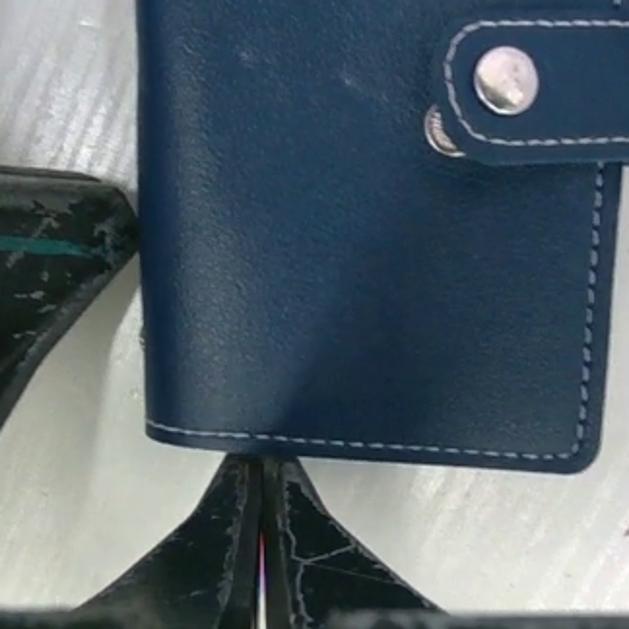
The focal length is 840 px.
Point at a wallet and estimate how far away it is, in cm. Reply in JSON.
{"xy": [402, 86], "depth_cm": 12.7}
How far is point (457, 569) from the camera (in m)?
0.157
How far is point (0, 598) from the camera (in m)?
0.159
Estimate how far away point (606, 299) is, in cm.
12.8
